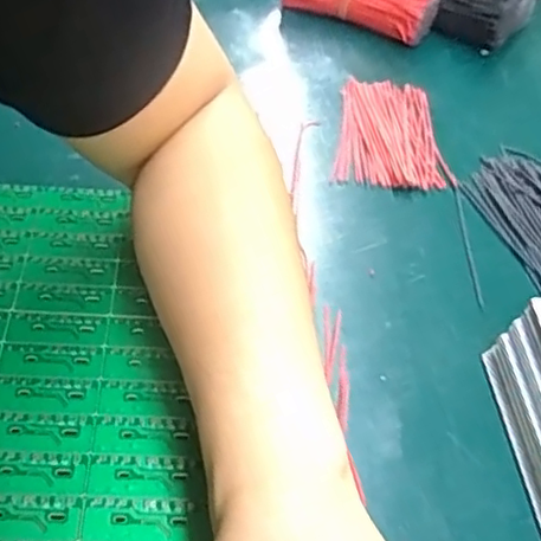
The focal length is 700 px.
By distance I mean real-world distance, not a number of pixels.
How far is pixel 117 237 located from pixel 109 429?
0.127 metres

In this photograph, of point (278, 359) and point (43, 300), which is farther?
point (43, 300)

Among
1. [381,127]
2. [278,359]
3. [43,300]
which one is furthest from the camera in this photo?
[381,127]

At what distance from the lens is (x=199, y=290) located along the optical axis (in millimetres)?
284

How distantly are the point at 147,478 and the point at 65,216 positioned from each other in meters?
0.174

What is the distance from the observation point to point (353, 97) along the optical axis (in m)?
0.521

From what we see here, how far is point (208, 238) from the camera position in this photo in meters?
0.297

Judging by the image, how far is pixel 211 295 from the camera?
0.280m

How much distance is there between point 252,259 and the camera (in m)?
0.295

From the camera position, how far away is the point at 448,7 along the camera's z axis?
59.4cm

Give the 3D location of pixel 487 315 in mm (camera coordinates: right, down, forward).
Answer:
(112, 25, 379)

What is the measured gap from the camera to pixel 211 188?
0.310 m

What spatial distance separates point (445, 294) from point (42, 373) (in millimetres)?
215

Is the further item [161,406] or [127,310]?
[127,310]

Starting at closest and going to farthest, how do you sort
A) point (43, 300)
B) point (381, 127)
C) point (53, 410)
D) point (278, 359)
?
1. point (278, 359)
2. point (53, 410)
3. point (43, 300)
4. point (381, 127)

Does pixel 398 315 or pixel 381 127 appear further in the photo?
pixel 381 127

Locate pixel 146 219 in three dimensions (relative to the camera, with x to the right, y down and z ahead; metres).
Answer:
(-0.058, -0.023, 0.327)

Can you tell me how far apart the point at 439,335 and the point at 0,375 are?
21.6 cm

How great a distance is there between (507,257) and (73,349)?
246 mm

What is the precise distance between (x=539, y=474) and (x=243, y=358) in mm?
138

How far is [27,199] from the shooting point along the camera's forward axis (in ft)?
1.303

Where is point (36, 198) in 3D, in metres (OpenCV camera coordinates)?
(-0.134, -0.040, 0.399)

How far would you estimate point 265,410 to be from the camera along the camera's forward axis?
0.808ft
